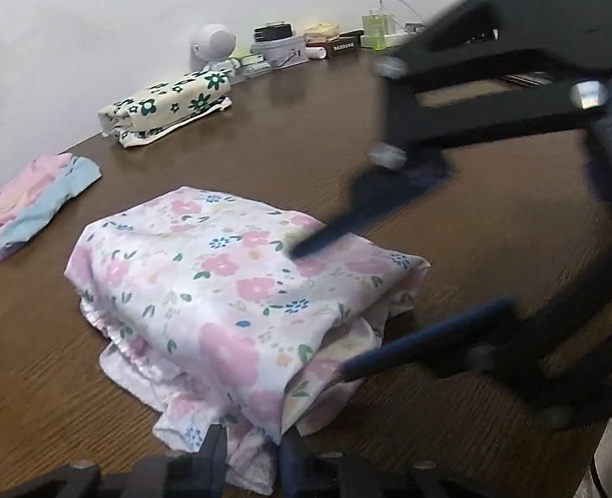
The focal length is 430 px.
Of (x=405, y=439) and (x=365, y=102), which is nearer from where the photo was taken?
(x=405, y=439)

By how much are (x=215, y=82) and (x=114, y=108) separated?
0.495 feet

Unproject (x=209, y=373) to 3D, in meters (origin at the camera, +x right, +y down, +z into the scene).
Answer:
(-0.037, 0.047, 0.157)

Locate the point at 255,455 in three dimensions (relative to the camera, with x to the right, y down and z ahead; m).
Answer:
(-0.018, 0.075, 0.145)

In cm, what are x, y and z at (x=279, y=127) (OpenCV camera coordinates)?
(-2.8, -14.6, 50.5)

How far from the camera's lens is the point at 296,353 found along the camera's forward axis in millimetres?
142

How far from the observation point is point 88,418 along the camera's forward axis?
184 millimetres

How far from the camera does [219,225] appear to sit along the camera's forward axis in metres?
0.225

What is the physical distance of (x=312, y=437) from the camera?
167 mm

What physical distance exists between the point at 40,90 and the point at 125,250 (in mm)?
613

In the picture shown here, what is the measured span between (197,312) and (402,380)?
0.097 m

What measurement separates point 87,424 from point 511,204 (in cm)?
31.8

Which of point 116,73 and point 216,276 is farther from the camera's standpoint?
point 116,73

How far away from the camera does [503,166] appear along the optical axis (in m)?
0.361

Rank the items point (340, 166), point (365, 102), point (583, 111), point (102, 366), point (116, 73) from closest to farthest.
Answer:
point (583, 111) < point (102, 366) < point (340, 166) < point (365, 102) < point (116, 73)

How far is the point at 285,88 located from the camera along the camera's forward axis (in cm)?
68.8

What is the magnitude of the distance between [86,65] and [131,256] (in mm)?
644

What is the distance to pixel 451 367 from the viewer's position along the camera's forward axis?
0.122 meters

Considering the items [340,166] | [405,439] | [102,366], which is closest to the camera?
[405,439]

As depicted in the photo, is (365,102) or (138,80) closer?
(365,102)

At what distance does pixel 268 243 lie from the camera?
207 millimetres

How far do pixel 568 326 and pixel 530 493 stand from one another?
0.273ft

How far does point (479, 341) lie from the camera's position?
0.372ft
